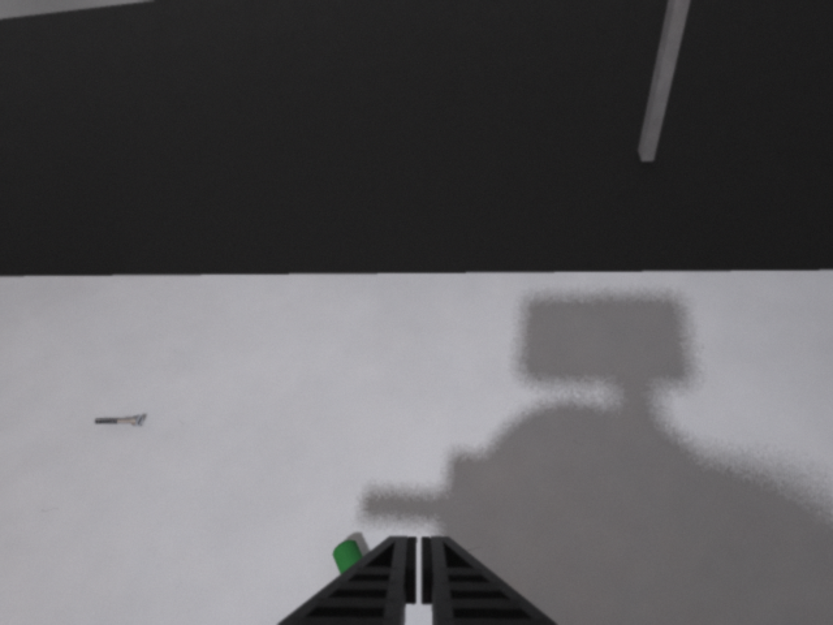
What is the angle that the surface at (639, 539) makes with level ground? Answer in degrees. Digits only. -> 0
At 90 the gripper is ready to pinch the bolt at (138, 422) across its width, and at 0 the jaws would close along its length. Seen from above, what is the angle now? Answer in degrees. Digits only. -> 4
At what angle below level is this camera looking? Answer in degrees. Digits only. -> 45
